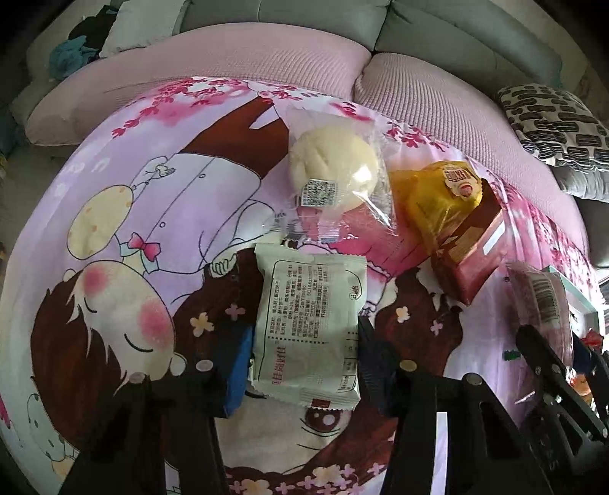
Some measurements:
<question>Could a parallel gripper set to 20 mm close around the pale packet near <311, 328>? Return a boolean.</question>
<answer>false</answer>
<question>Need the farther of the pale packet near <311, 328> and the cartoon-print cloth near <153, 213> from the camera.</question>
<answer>the cartoon-print cloth</answer>
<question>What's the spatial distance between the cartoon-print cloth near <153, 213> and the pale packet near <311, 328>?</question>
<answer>123 mm</answer>
